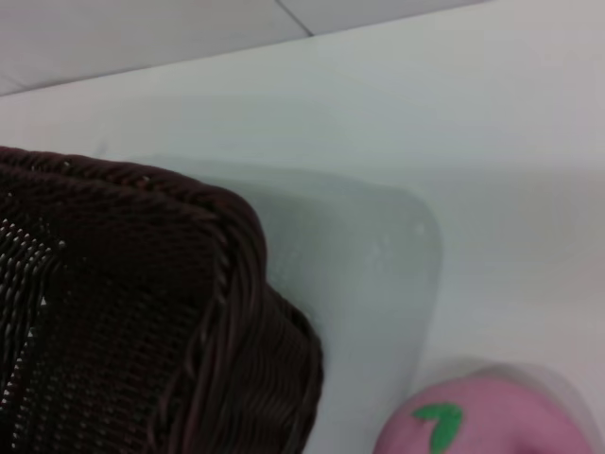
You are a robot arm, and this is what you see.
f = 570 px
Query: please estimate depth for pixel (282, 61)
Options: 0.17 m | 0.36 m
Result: 0.36 m
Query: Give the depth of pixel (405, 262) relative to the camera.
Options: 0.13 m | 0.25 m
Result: 0.25 m
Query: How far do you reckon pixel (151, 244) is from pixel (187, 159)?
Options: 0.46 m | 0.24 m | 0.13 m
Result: 0.13 m
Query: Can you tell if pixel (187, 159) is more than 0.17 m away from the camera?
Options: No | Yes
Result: Yes
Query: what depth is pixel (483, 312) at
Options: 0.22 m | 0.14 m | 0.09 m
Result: 0.22 m
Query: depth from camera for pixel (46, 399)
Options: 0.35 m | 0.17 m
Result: 0.35 m
